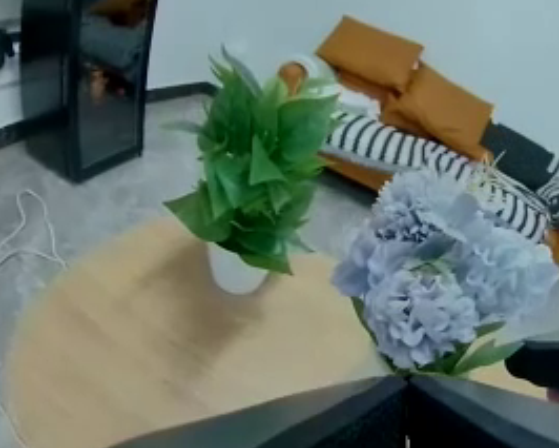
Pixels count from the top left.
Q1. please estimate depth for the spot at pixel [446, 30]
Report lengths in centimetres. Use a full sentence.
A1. The spot at pixel [446, 30] has a depth from the camera of 148.5 centimetres.

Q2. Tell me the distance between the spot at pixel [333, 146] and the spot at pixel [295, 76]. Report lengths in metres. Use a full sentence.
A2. In the real scene, the spot at pixel [333, 146] and the spot at pixel [295, 76] are separated by 0.390 metres, point to point.

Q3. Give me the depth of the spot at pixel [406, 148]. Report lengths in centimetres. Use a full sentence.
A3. Seen from the camera, the spot at pixel [406, 148] lies at a depth of 141.3 centimetres.

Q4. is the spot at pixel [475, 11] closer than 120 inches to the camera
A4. Yes.

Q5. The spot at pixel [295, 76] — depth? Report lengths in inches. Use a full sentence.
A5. Measured from the camera, the spot at pixel [295, 76] is 58.6 inches away.

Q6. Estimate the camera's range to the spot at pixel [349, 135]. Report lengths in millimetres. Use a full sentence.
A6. The spot at pixel [349, 135] lies at roughly 1445 millimetres from the camera.

